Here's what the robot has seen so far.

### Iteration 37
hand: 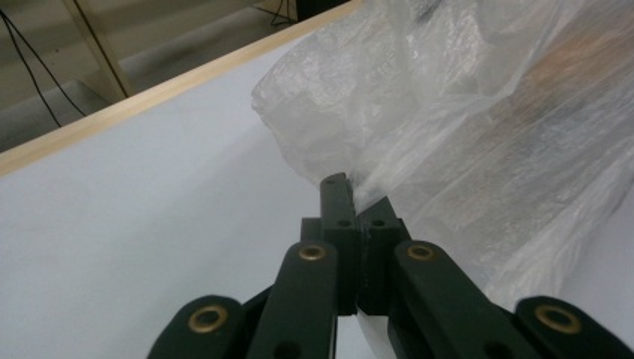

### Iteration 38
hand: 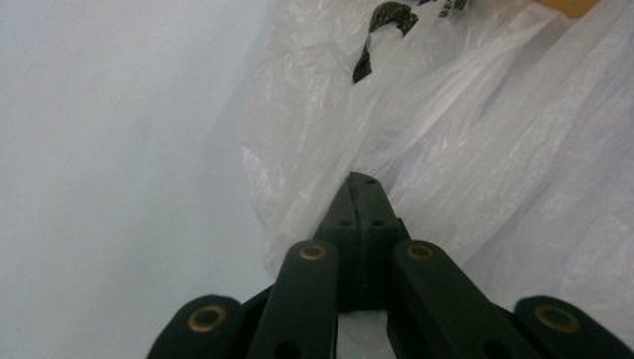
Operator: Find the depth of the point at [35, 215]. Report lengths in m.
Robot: 0.129
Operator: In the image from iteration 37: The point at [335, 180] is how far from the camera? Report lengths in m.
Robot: 0.110
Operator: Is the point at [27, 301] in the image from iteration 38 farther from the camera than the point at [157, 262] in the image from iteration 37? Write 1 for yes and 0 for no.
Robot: 0
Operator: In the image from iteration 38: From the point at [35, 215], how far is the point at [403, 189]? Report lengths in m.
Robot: 0.143
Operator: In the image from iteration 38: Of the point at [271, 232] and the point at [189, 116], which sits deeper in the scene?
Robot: point at [189, 116]
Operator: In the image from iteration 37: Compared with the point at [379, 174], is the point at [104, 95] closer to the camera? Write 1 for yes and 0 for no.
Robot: 0
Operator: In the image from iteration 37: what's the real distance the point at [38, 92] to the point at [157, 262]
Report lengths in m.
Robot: 1.366
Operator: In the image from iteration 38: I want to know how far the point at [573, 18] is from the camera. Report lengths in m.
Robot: 0.113
